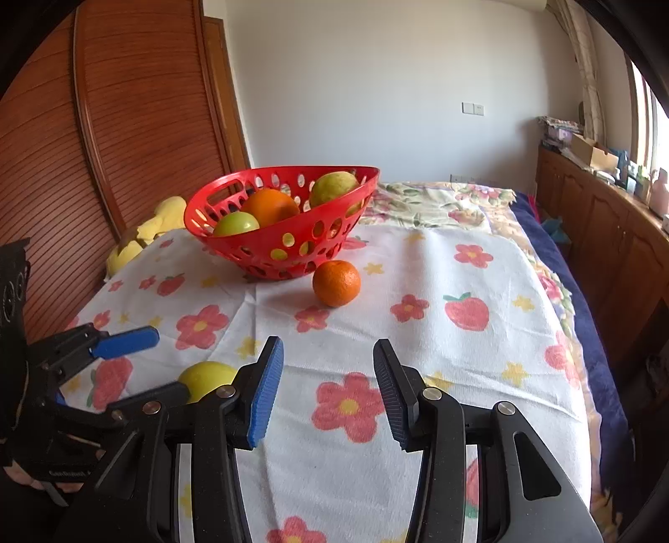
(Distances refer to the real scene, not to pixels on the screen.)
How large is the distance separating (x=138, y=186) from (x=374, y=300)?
97.9 centimetres

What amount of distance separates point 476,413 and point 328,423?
0.119m

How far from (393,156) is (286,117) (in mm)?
947

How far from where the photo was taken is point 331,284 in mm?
230

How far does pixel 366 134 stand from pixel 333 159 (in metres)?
0.361

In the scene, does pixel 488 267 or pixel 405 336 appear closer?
pixel 405 336

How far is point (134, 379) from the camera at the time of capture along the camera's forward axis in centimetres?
19.4

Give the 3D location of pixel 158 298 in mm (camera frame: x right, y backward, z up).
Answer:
(-233, -301, -30)

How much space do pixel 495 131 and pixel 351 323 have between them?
6.682 ft

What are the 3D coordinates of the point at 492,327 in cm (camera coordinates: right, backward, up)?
(15.2, -19.9, -4.6)

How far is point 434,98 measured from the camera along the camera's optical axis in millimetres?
1423

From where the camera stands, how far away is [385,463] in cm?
12.9

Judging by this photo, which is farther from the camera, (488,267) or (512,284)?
(488,267)

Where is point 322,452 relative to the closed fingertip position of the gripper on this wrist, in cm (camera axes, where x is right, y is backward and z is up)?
(-0.5, -1.2, -7.9)

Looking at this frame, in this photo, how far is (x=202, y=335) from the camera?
24.0 centimetres

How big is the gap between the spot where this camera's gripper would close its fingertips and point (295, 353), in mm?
92

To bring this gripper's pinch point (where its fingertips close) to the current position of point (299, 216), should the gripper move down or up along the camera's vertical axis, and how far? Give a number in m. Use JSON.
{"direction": "up", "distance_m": 0.083}

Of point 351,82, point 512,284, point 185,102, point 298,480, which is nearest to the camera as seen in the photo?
point 298,480

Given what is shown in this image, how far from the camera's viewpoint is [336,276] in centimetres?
23.1

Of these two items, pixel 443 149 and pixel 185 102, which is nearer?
pixel 185 102

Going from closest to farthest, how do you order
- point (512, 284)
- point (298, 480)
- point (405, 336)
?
1. point (298, 480)
2. point (405, 336)
3. point (512, 284)

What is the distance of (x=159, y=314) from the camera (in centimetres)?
27.4

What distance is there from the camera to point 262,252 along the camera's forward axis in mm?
226

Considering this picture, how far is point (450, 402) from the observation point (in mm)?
68

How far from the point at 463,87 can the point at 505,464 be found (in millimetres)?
2093

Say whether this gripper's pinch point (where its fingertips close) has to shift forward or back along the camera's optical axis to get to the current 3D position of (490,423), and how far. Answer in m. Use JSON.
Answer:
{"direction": "back", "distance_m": 0.070}

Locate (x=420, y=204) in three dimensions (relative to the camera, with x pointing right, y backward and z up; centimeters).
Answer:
(40.7, -104.9, 31.6)
